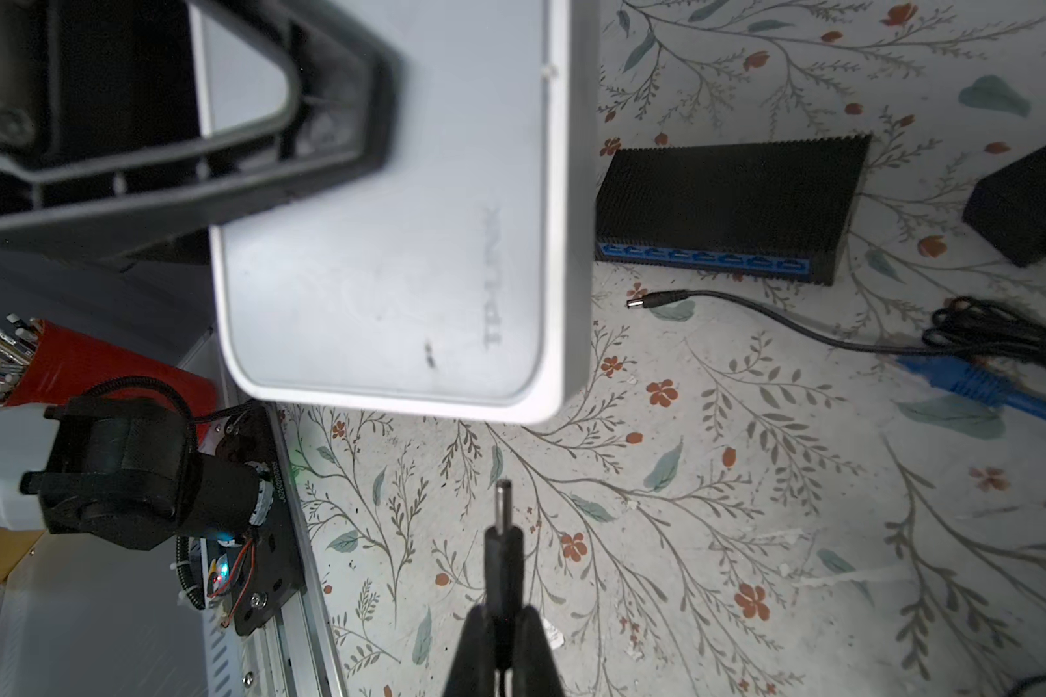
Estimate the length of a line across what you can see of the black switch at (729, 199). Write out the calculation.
Physical size ≈ 7.1 cm
Edge pixels: (722, 272), (736, 144)
Apparent size = √((736 - 722)² + (272 - 144)²) = 129 px
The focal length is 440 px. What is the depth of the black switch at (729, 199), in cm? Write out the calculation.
Depth = focal length · physical size / apparent size = 440 · 7.1 / 129 = 24.2 cm
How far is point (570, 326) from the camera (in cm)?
6.6
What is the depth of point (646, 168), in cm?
28.2
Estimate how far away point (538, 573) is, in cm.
25.2
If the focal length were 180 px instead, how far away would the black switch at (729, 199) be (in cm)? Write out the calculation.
Depth = focal length · physical size / apparent size = 180 · 7.1 / 129 = 9.9 cm
